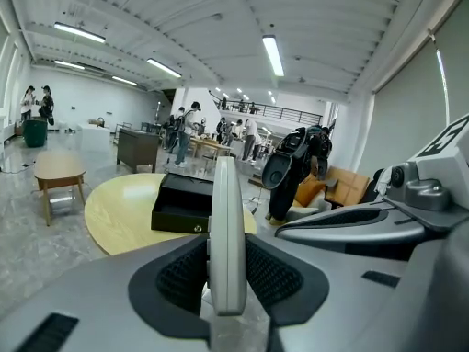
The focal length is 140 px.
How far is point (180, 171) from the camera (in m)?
3.344
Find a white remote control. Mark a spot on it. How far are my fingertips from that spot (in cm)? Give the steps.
Where the fingertips would meet: at (235, 232), depth ≈ 11.0 cm
White remote control: at (227, 224), depth ≈ 9.5 cm
Forward = object depth - fingertip depth = 9.5 - 11.0 = -1.5 cm
Right of the fingertips ≈ -0.7 cm
Down from the fingertips ≈ -1.3 cm
Straight-line distance = √(forward² + right² + down²) = √((-1.5)² + (-0.7)² + (-1.3)²) = 2.1 cm
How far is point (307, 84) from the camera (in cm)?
338.2
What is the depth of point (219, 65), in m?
3.607
